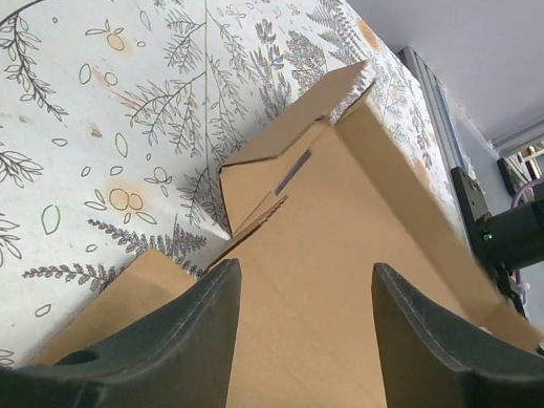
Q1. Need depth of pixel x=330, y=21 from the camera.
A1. About 43.2cm from the camera.

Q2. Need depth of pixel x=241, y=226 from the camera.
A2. About 20.8cm from the camera.

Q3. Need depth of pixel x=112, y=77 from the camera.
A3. About 19.6cm from the camera.

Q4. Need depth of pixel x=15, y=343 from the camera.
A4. About 12.8cm from the camera.

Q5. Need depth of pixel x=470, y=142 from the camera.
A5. About 66.4cm from the camera.

